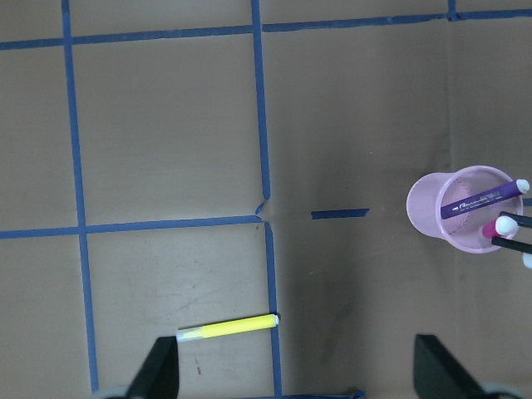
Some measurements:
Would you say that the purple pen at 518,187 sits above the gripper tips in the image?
Yes.
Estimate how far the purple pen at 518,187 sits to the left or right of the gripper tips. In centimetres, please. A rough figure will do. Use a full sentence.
The off-center distance of the purple pen at 518,187 from the gripper centerline is 23cm to the right.
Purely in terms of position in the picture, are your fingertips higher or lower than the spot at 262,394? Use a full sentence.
The fingertips are higher in the picture.
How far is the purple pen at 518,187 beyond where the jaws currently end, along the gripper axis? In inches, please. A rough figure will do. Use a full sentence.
Only counting the approach direction, the purple pen at 518,187 is forward of the fingertip plane by 9in.
